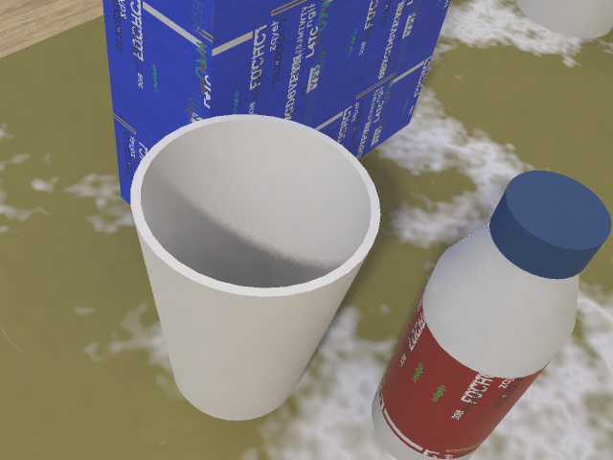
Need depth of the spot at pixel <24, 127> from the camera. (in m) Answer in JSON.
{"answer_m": 0.364}
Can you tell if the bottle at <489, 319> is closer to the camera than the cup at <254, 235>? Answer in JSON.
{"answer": true}
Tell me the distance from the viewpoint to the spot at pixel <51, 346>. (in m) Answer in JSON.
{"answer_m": 0.280}
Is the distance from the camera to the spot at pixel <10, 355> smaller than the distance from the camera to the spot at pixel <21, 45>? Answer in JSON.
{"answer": true}
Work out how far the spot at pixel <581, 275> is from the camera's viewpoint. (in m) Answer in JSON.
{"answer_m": 0.352}
